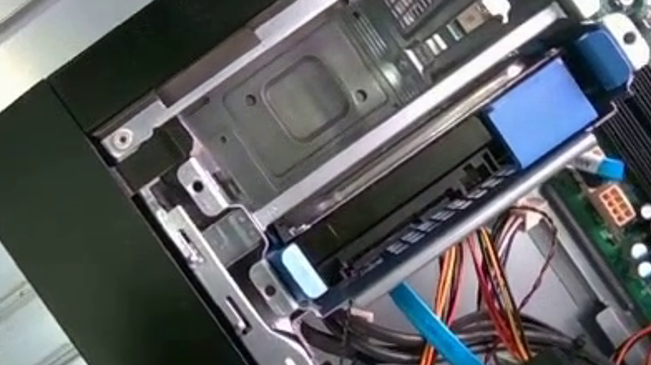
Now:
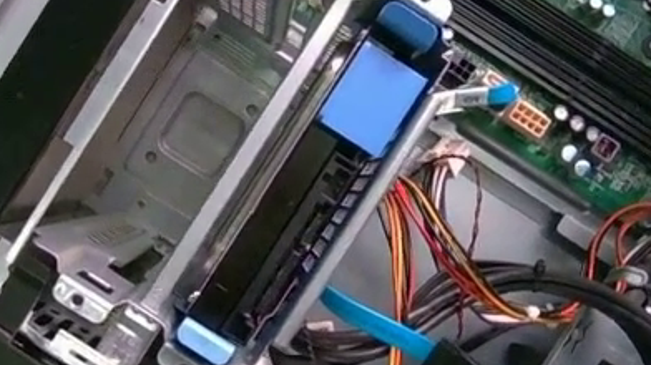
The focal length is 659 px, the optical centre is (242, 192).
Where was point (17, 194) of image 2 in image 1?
[191, 66]
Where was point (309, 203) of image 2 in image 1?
[442, 185]
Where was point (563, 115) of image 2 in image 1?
[648, 214]
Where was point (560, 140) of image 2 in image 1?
[633, 236]
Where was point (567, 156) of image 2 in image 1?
[635, 253]
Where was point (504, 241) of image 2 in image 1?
[543, 307]
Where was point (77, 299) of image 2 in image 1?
[197, 186]
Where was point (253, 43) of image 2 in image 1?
[387, 34]
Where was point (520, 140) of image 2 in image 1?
[597, 222]
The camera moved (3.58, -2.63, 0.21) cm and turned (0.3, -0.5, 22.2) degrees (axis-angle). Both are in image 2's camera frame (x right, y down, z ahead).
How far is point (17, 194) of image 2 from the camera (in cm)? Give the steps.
Same point in image 1: (191, 66)
Lens distortion: small
Without the rotation = (191, 66) rotated by (-0.3, 0.5, -22.2) degrees = (154, 97)
Parallax in x = 154 - 17 = 137 px
Pixels from centre = 154 - 242 = -88 px
Depth = (focal length × move right - pixels from centre × move ahead) / parallax = (659 × 3.58 - (-88) × 0.21) / 137 = (2359.22 - (-18.48)) / 137 = 2377.7 / 137 = 17.4 cm
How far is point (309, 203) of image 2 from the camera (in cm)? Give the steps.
Same point in image 1: (442, 185)
Lens distortion: small
Without the rotation = (442, 185) rotated by (-0.3, 0.5, -22.2) degrees = (431, 112)
Parallax in x = 431 - 309 = 122 px
Pixels from centre = 431 - 242 = 189 px
Depth = (focal length × move right - pixels from centre × move ahead) / parallax = (659 × 3.58 - 189 × 0.21) / 122 = (2359.22 - 39.69) / 122 = 2319.53 / 122 = 19.0 cm
